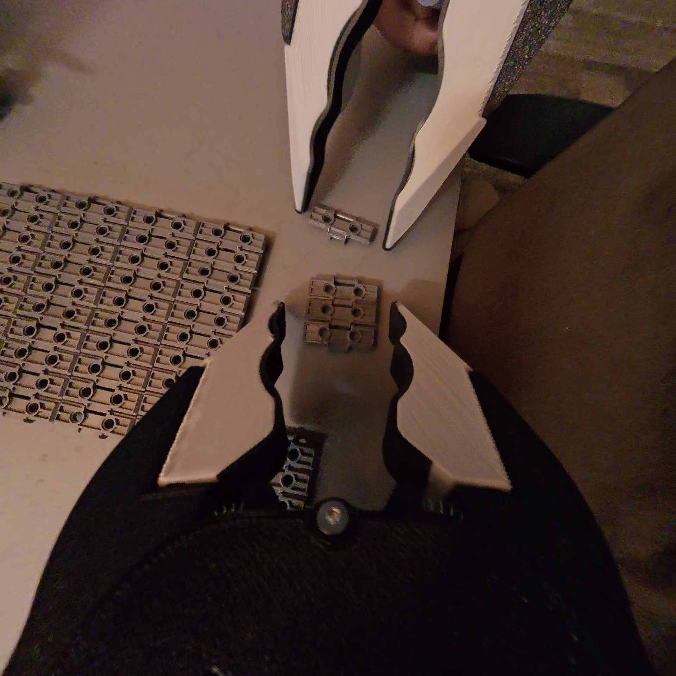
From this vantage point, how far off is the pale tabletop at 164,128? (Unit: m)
The depth is 0.17 m.
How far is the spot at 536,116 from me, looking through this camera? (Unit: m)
It's about 0.28 m away.
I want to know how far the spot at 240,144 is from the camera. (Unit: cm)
It's about 17 cm away.
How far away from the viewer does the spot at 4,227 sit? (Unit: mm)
Maybe 155 mm.
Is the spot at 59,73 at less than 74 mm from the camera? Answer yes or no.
No
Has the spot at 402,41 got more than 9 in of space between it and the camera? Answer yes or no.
No
